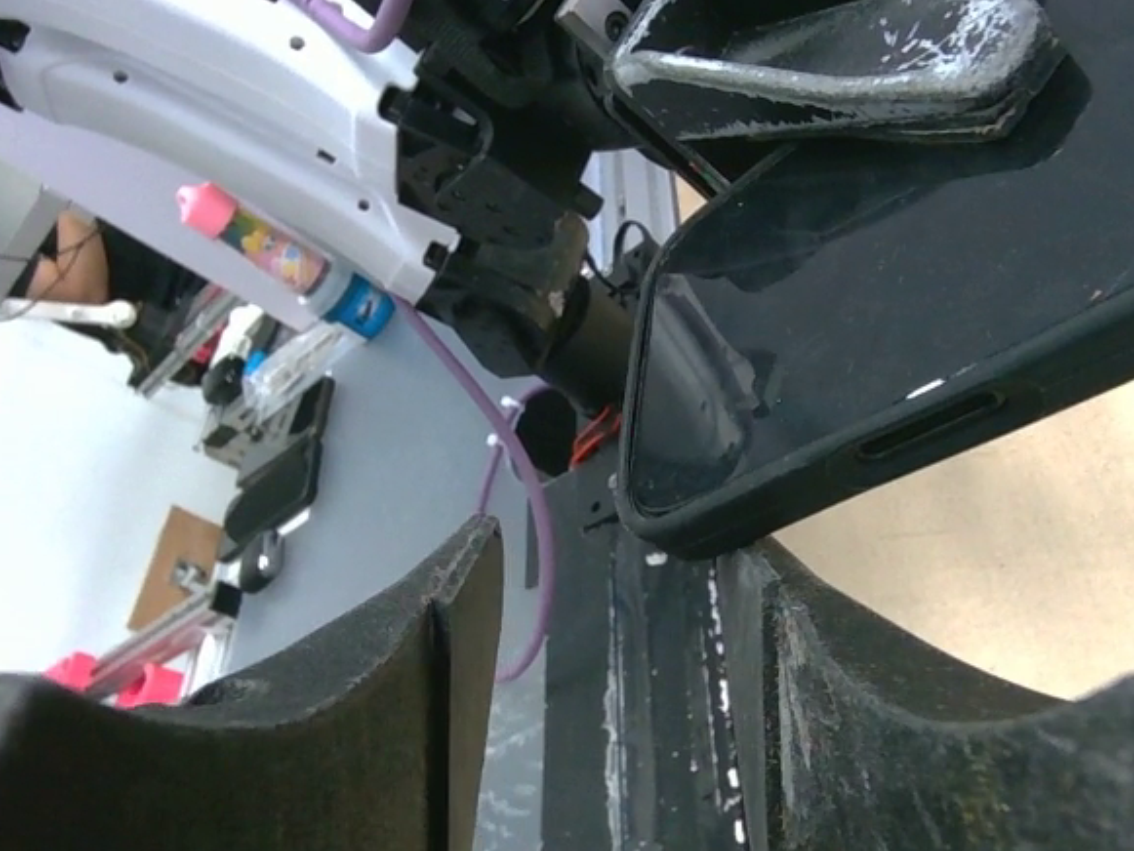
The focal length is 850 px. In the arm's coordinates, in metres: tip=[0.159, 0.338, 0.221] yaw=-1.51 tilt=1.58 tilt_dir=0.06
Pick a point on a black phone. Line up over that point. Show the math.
Black phone: at (904, 293)
Going straight down, the gripper lands at: (1050, 794)
Gap right in the picture ≈ 0.064 m, ignoring height (the point only appears left of the landing spot because of the viewpoint)
Gap up in the picture ≈ 0.003 m
Picture right, in the arm's axes = (cos(yaw), sin(yaw)) = (cos(-1.51), sin(-1.51)) = (0.061, -0.998)
Picture up, in the arm's axes = (-sin(yaw), cos(yaw)) = (0.998, 0.061)
Move = gap right × picture right + gap up × picture up = 0.064 × (0.061, -0.998) + 0.003 × (0.998, 0.061) = (0.007, -0.064) m
New position = tip + move = (0.159, 0.338) + (0.007, -0.064) = (0.166, 0.274) m
Length of the move = √(0.007² + (-0.064)²) = 0.064 m
Lined up before moving (within 0.02 m)? 0.064 ≥ 0.02, so no
